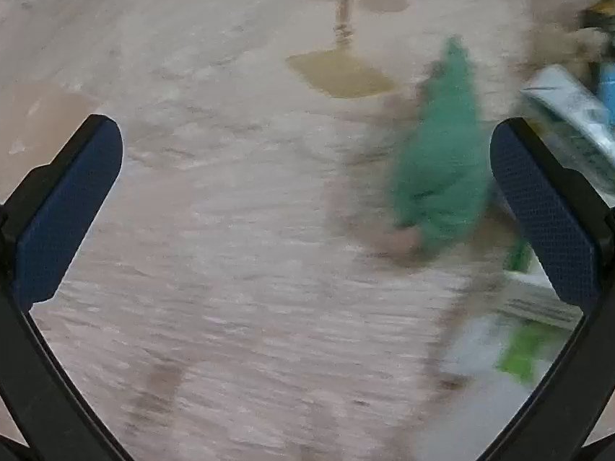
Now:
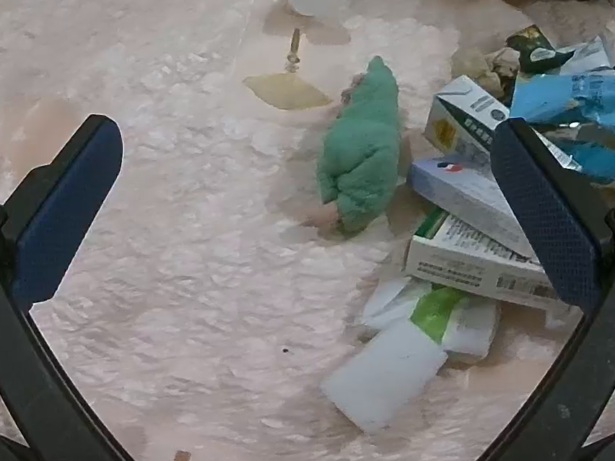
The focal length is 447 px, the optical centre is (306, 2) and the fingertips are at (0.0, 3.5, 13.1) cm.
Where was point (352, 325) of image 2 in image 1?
[436, 371]
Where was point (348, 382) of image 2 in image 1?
[438, 441]
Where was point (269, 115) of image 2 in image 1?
[321, 106]
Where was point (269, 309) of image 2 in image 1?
[339, 356]
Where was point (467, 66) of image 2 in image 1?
[550, 48]
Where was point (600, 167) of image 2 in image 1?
out of view
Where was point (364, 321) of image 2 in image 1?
[450, 368]
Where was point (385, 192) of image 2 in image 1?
[473, 213]
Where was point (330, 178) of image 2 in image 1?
[411, 198]
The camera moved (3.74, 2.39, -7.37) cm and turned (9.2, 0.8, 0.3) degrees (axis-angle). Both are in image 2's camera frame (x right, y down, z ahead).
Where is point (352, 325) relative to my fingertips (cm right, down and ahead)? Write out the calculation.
Match in image 1: (436, 371)
Lens distortion: too large to triangulate
Estimated depth: about 20.9 cm
Right of the camera: about 2.7 cm
Down from the camera: about 18.9 cm
Offset = (right, down, depth) - fingertips = (2.7, 18.9, 20.9) - (0.0, 3.5, 13.1) = (2.7, 15.4, 7.8) cm
Between the fingers? no
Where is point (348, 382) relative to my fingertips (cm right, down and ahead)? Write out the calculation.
Match in image 1: (438, 441)
Lens distortion: too large to triangulate
Estimated depth: about 16.1 cm
Right of the camera: about 2.1 cm
Down from the camera: about 19.0 cm
Offset = (right, down, depth) - fingertips = (2.1, 19.0, 16.1) - (0.0, 3.5, 13.1) = (2.1, 15.5, 3.0) cm
Between the fingers? no
